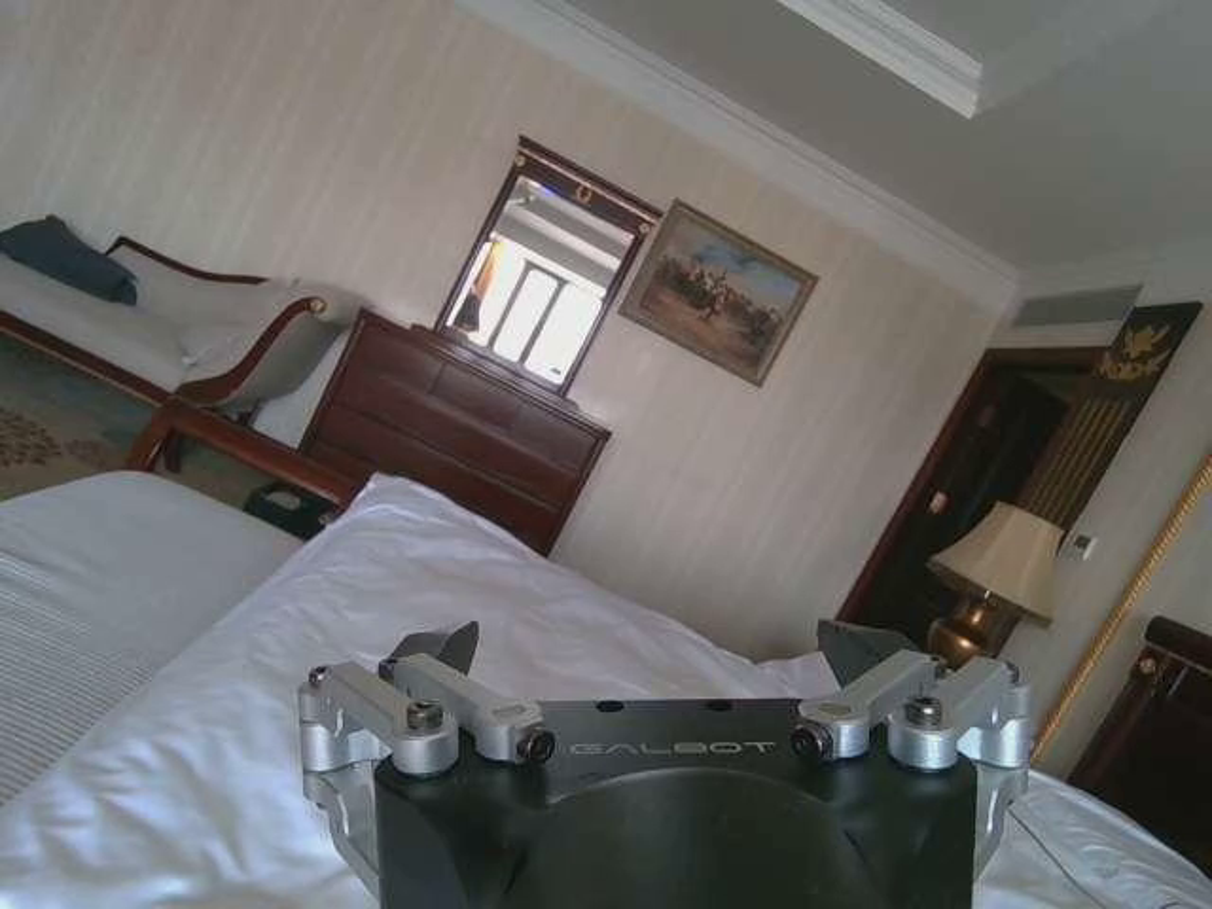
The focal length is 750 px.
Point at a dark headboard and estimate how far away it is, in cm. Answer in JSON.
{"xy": [1146, 762], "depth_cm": 191.3}
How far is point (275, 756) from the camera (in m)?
0.646
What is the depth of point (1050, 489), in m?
2.719
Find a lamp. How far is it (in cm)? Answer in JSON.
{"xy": [998, 563], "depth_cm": 237.8}
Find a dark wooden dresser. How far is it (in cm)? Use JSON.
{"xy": [419, 408], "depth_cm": 300.2}
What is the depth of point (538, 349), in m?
3.405
